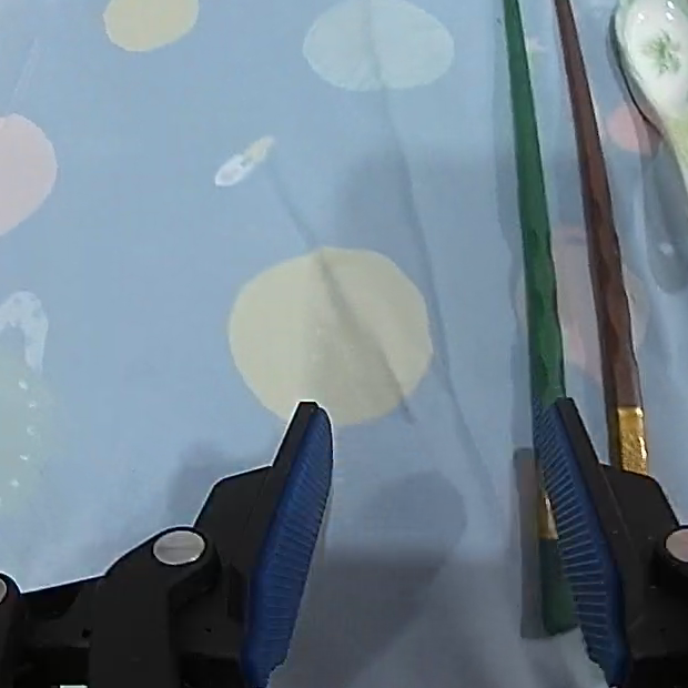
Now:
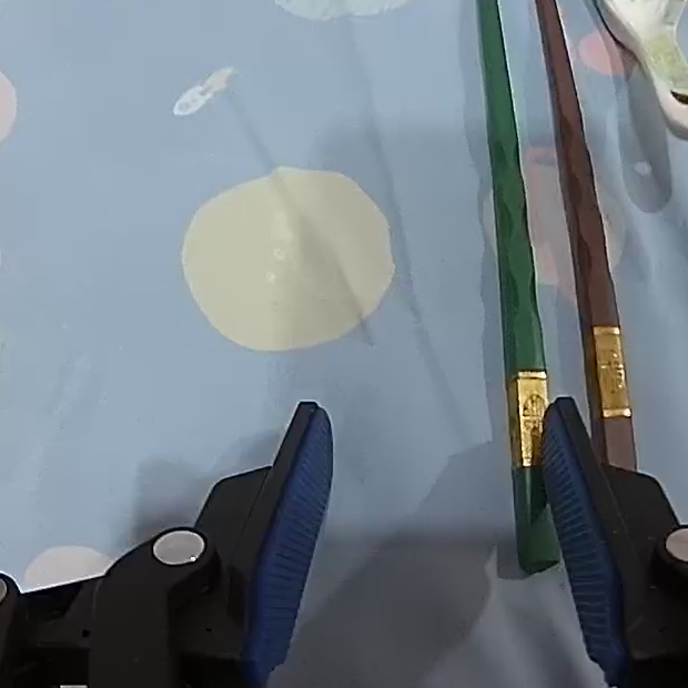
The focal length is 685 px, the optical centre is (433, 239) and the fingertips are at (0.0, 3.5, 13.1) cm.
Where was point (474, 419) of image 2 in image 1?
[504, 491]
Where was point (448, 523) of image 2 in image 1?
[475, 585]
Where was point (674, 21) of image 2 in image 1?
out of view
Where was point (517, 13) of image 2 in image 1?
[549, 87]
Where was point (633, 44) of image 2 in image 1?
[659, 122]
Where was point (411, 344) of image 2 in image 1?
[447, 422]
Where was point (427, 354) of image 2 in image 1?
[462, 431]
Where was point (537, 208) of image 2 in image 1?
[566, 288]
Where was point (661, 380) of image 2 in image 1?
[679, 456]
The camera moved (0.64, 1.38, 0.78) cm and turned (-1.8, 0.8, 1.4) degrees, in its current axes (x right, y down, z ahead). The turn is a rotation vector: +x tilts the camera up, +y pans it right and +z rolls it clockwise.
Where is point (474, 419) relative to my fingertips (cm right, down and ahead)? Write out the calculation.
In image 1: (504, 491)
Lens distortion: too large to triangulate
Estimated depth ≈ 13.4 cm
Right of the camera = (x - centre x) × depth / focal length = (474 - 433) × 13.4 / 685 = 0.8 cm
Down from the camera = (y - centre y) × depth / focal length = (419 - 239) × 13.4 / 685 = 3.5 cm
From the fingertips = (right, down, depth) - fingertips = (0.8, 3.5, 13.4) - (0.0, 3.5, 13.1) = (0.8, 0.0, 0.3) cm
Would the fingertips close on that exact spot? yes
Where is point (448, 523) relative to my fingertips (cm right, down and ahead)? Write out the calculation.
In image 1: (475, 585)
Lens distortion: too large to triangulate
Estimated depth ≈ 12.3 cm
Right of the camera ≈ 0.3 cm
Down from the camera ≈ 5.4 cm
From the fingertips = (right, down, depth) - fingertips = (0.3, 5.4, 12.3) - (0.0, 3.5, 13.1) = (0.3, 1.9, -0.8) cm
Would the fingertips close on that exact spot? maybe
